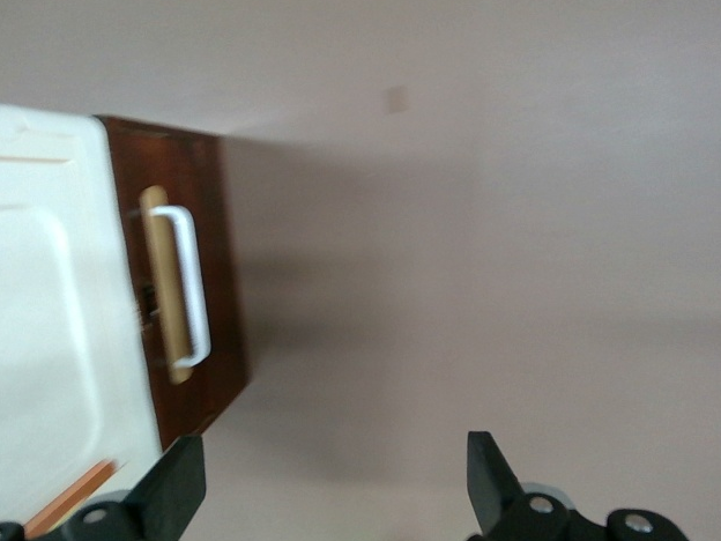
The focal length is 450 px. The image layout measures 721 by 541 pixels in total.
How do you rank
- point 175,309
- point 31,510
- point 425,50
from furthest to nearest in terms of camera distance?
point 425,50, point 175,309, point 31,510

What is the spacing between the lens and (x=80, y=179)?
0.366 m

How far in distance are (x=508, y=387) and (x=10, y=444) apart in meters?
0.513

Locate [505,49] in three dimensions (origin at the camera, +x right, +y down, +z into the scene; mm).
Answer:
(160, -245, 494)

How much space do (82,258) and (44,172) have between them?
0.231 feet

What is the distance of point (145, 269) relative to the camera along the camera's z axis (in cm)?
43.7

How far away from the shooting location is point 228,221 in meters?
0.595

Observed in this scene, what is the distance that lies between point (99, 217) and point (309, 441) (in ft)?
1.399

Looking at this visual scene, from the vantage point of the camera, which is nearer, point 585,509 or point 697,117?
point 697,117

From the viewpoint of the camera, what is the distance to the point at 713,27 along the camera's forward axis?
455mm

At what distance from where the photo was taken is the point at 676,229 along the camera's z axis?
502 millimetres

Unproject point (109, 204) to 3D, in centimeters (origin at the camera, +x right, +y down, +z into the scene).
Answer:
(-22.1, -5.8, 39.6)

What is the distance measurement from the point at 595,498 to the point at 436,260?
0.391m

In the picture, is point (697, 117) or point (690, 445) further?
point (690, 445)

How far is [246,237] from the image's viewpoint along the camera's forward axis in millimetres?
601

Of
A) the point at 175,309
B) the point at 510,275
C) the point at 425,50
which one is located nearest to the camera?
the point at 175,309

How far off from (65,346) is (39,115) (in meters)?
0.174

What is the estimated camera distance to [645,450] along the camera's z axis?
1.856 ft

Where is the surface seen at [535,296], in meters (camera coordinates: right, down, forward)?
(0.216, 0.032, 0.548)

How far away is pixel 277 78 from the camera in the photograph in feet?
1.793

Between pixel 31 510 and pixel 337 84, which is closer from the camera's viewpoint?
pixel 31 510

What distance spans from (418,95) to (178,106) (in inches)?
12.08

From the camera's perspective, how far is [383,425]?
0.627 metres
